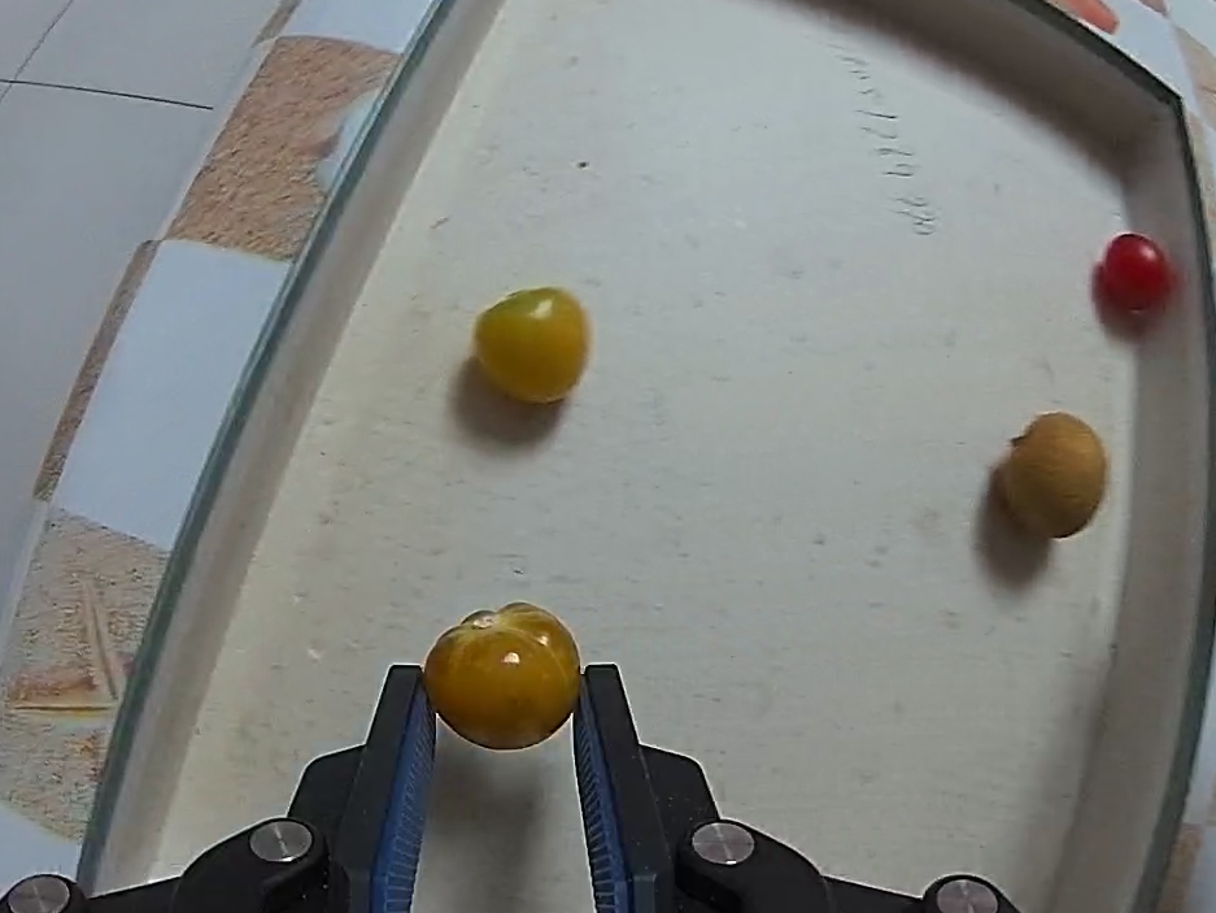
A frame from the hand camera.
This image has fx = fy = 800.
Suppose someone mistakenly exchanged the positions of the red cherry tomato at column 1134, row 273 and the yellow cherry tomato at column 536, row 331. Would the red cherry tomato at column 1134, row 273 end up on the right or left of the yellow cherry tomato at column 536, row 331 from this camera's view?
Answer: Left.
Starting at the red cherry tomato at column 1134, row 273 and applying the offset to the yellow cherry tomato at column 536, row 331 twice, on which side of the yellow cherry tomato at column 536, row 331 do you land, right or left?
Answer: Left.
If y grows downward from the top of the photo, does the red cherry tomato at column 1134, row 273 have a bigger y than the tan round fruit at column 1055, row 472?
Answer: No.
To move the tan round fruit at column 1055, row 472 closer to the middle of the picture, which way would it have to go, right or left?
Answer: Left.
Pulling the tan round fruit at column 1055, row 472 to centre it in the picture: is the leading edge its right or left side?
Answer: Left.
